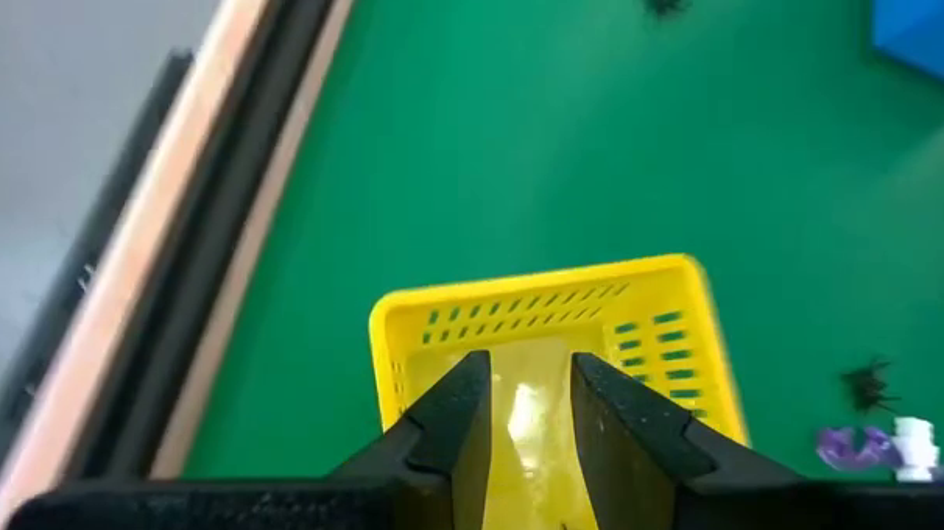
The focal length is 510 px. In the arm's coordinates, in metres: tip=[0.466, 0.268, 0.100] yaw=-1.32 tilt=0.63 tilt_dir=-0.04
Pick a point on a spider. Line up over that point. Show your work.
Spider: at (862, 379)
Going straight down, the gripper lands at: (464, 393)
Error right in the picture ≈ 0.199 m
Error up in the picture ≈ 0.007 m
Picture right, in the arm's axes = (cos(yaw), sin(yaw)) = (cos(-1.32), sin(-1.32)) = (0.248, -0.969)
Picture up, in the arm's axes = (-sin(yaw), cos(yaw)) = (0.969, 0.248)
Move = error right × picture right + error up × picture up = 0.199 × (0.248, -0.969) + 0.007 × (0.969, 0.248) = (0.056, -0.191) m
Target = tip + move = (0.466, 0.268) + (0.056, -0.191) = (0.522, 0.077) m
Length of the move = √(0.056² + (-0.191)²) = 0.199 m
Lined up before moving (within 0.02 m)? 0.199 ≥ 0.02, so no
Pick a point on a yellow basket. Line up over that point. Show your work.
Yellow basket: at (630, 310)
Going straight down, the gripper lands at: (464, 393)
Error right in the picture ≈ 0.062 m
Error up in the picture ≈ 0.031 m
Picture right, in the arm's axes = (cos(yaw), sin(yaw)) = (cos(-1.32), sin(-1.32)) = (0.248, -0.969)
Picture up, in the arm's axes = (-sin(yaw), cos(yaw)) = (0.969, 0.248)
Move = error right × picture right + error up × picture up = 0.062 × (0.248, -0.969) + 0.031 × (0.969, 0.248) = (0.045, -0.052) m
Target = tip + move = (0.466, 0.268) + (0.045, -0.052) = (0.511, 0.216) m
Length of the move = √(0.045² + (-0.052)²) = 0.069 m
Lined up before moving (within 0.02 m)? 0.069 ≥ 0.02, so no
